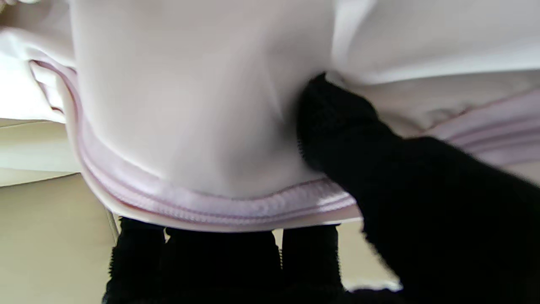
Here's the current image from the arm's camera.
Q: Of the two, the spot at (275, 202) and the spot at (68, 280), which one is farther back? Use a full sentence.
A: When the spot at (275, 202) and the spot at (68, 280) are compared by camera distance, the farther is the spot at (68, 280).
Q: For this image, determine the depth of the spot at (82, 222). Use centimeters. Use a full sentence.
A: Judging by eye, the spot at (82, 222) is 27.2 centimetres from the camera.
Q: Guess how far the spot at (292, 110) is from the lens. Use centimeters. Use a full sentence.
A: In camera coordinates, the spot at (292, 110) has a depth of 9.7 centimetres.
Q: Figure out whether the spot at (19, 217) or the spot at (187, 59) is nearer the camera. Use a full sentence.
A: When the spot at (187, 59) and the spot at (19, 217) are compared by distance to the camera, the closer is the spot at (187, 59).
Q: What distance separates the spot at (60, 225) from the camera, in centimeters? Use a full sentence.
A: In camera coordinates, the spot at (60, 225) has a depth of 26.9 centimetres.
